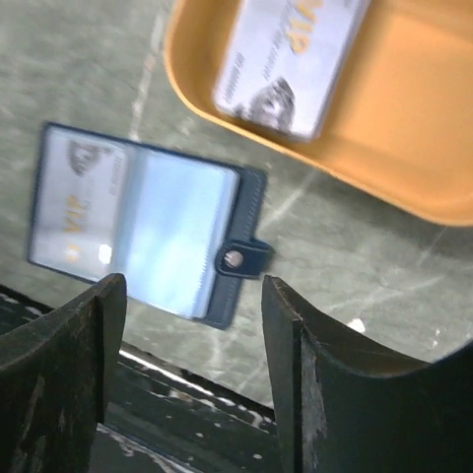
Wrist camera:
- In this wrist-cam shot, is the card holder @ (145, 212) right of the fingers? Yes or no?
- No
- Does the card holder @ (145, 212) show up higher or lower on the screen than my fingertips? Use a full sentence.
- In the 2D image, the card holder @ (145, 212) appears higher than the fingertips.
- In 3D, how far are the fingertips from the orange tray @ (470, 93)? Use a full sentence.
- From the end effector fingertips to the orange tray @ (470, 93) it is 0.180 meters.
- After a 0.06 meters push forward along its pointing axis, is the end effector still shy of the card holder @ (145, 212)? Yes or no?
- Yes
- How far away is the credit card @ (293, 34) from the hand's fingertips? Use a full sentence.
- The credit card @ (293, 34) is located 0.143 meters from the end effector's fingertips.
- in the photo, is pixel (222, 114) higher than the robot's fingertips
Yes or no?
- Yes.
